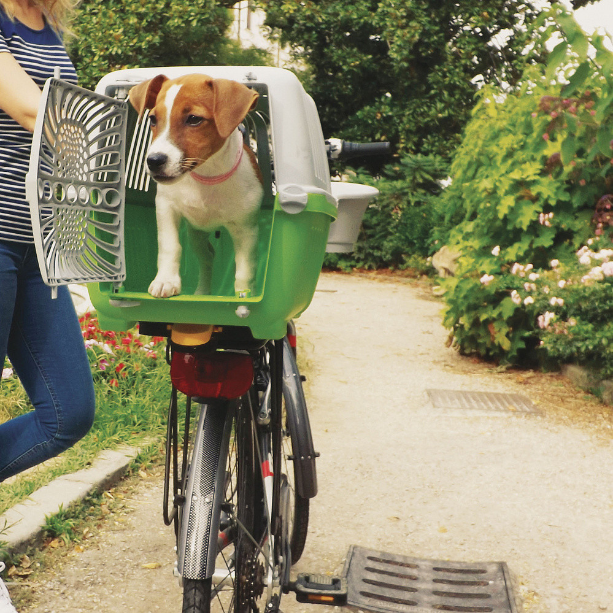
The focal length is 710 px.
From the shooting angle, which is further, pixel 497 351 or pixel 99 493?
pixel 497 351

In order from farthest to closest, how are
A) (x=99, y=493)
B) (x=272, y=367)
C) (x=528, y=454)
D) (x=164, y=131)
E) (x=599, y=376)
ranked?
(x=599, y=376), (x=528, y=454), (x=99, y=493), (x=272, y=367), (x=164, y=131)

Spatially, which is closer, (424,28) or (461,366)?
(461,366)

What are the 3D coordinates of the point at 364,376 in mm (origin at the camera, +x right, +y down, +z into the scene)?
(496, 596, 6074)

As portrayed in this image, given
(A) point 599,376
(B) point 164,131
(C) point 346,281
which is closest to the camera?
(B) point 164,131

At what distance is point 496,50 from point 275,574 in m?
13.5

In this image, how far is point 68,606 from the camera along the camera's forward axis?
8.02 ft

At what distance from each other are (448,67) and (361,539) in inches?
446

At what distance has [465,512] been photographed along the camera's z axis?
11.2 feet

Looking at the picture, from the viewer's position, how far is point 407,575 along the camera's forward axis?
2.80 m

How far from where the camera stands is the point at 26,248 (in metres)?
1.94

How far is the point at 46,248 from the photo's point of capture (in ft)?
4.14

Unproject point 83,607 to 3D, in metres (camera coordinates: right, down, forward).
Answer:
(-0.77, 1.03, 2.45)

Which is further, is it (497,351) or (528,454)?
(497,351)

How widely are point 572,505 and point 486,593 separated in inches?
42.6

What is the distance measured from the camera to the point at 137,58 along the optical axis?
11.7 metres

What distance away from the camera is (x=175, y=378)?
1.71 meters

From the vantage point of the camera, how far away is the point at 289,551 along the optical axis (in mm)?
2197

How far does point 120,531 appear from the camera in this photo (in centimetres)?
303

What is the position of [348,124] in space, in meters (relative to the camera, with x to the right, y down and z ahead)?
(0.83, -3.64, 14.23)

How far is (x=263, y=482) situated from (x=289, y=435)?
1.37 feet

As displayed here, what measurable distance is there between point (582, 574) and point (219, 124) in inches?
94.9

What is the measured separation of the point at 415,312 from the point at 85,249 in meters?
8.05
